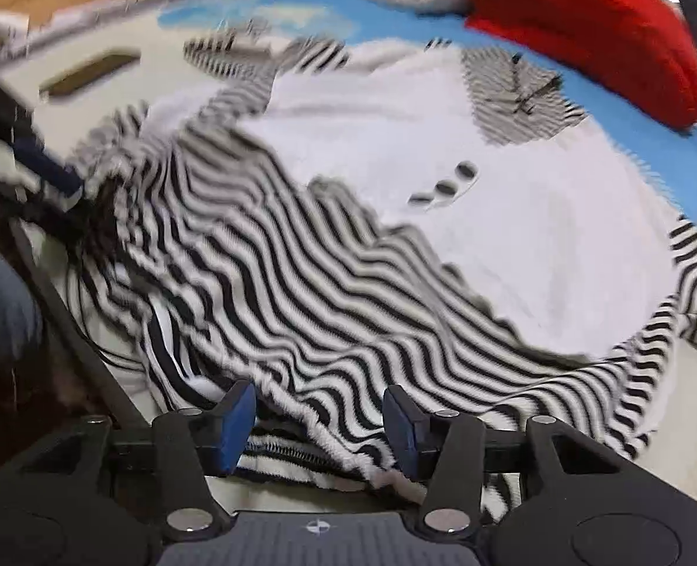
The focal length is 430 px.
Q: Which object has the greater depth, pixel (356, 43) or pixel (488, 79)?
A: Pixel (356, 43).
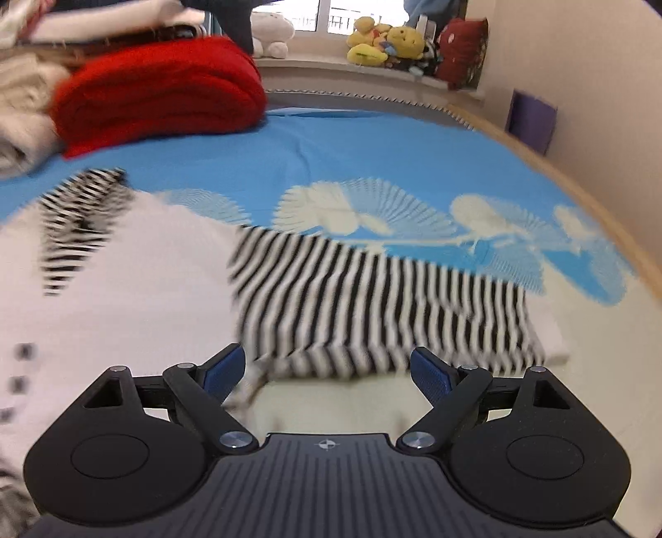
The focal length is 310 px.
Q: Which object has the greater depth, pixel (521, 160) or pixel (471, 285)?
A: Pixel (521, 160).
